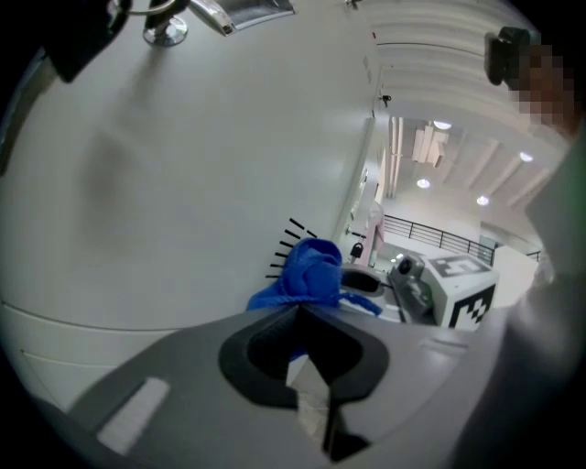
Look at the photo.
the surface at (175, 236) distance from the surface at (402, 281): 7.3 inches.
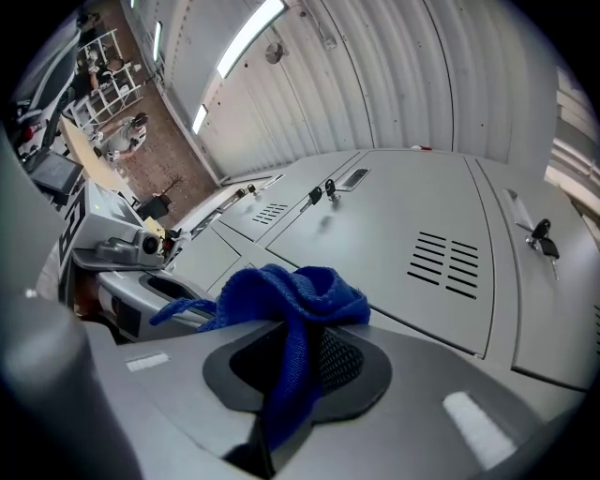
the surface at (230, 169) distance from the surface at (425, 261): 173.3 inches.
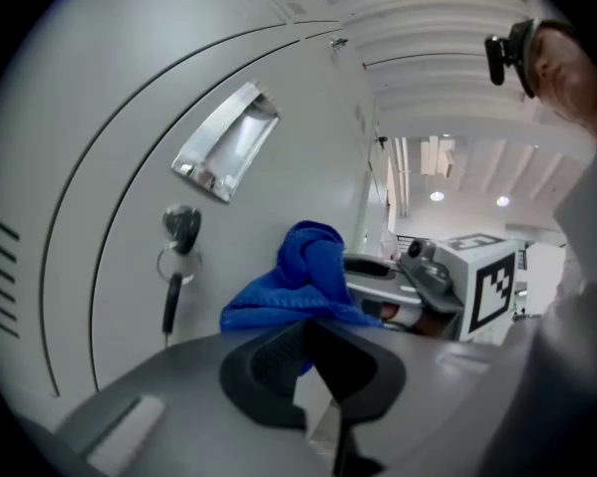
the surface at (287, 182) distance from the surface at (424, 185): 256.0 inches.
